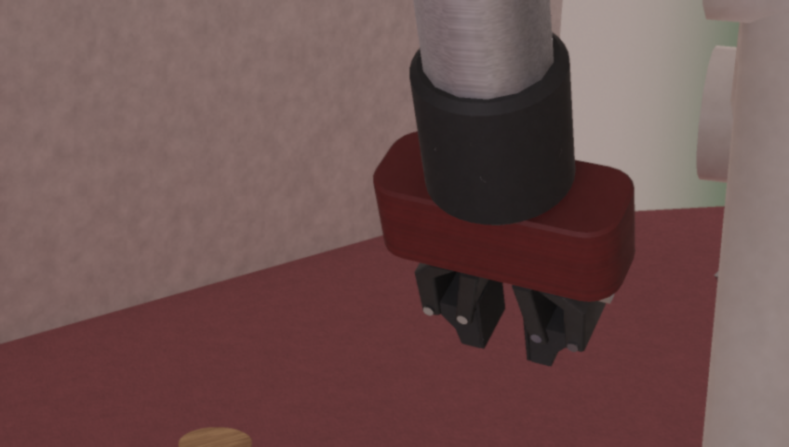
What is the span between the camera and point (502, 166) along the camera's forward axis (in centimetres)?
46.2

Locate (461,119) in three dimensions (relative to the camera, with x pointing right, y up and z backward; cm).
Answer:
(2.2, 3.4, -45.1)

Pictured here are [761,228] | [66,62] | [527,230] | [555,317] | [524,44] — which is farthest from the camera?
[66,62]

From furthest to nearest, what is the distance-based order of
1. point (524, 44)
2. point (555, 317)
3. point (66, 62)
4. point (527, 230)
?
point (66, 62) → point (555, 317) → point (527, 230) → point (524, 44)

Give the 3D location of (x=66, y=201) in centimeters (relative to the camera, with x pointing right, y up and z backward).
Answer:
(-97.1, 6.5, -402.0)

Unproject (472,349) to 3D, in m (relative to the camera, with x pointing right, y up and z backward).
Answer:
(0.232, -0.377, -4.062)

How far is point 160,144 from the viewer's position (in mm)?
4248

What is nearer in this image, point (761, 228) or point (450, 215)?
point (450, 215)

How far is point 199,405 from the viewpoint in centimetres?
358.8

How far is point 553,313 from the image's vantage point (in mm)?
537

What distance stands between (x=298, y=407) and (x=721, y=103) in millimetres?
2693

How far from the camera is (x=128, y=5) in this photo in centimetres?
404.1

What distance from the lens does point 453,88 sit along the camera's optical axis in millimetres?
450

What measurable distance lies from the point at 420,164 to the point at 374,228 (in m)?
4.622

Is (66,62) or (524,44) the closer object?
(524,44)

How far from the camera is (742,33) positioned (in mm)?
708

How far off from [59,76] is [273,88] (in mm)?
867

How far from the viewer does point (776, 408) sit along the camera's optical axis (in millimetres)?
758

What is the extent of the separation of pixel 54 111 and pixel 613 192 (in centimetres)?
360.3

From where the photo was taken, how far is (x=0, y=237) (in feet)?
12.699

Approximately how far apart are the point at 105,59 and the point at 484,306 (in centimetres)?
362.2

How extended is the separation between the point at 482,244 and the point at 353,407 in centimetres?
315.6

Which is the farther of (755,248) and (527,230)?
(755,248)
